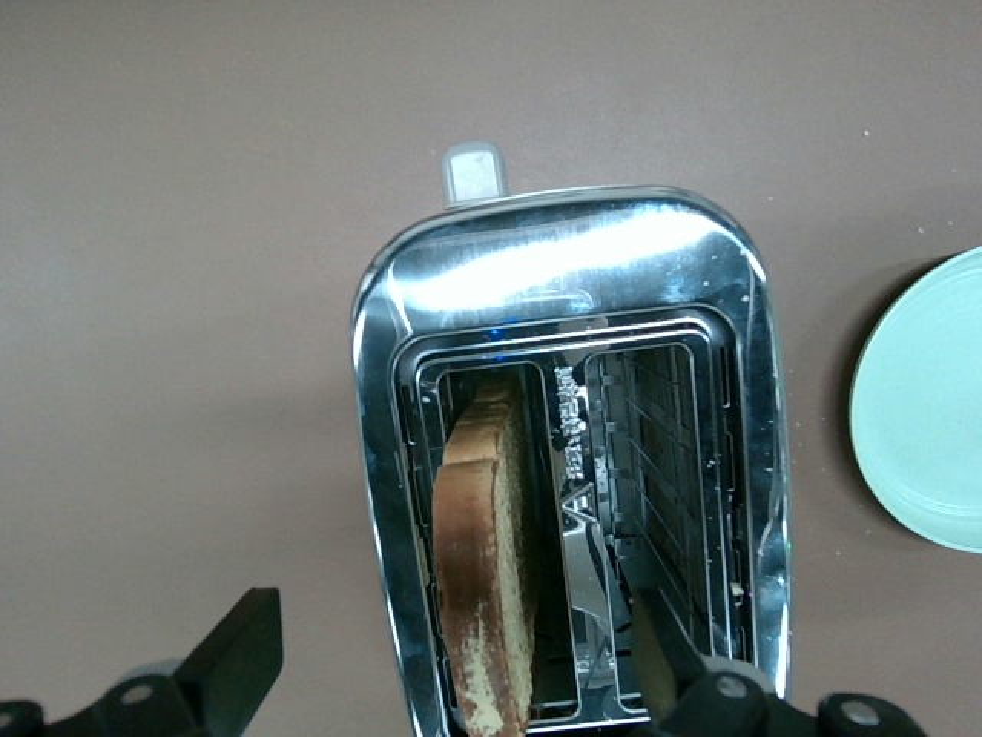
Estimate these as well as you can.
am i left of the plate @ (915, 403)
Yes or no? yes
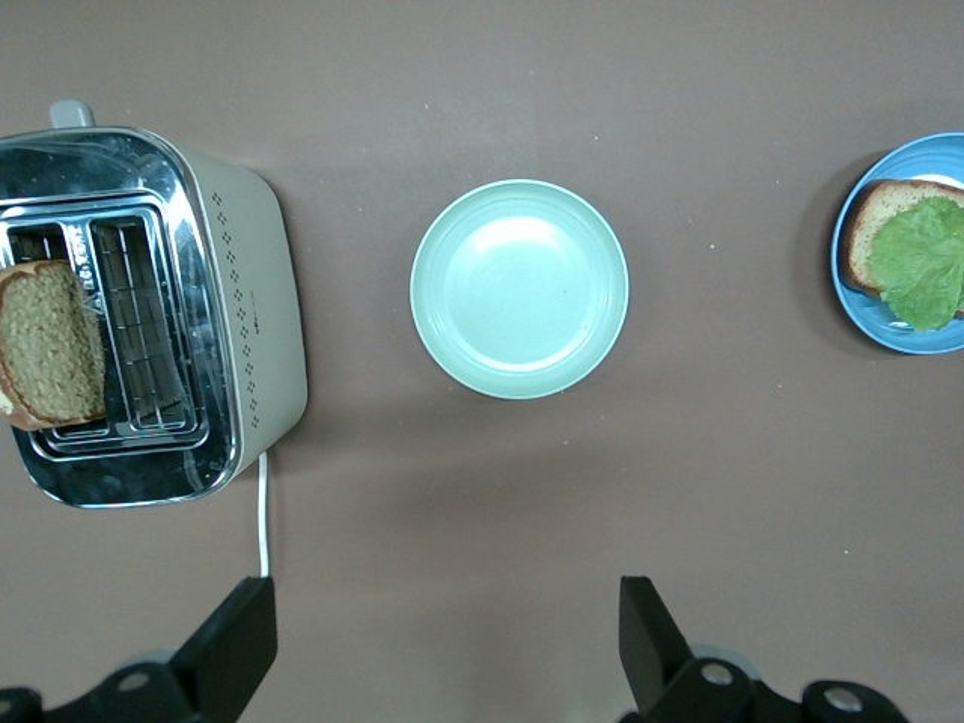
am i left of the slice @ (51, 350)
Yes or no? no
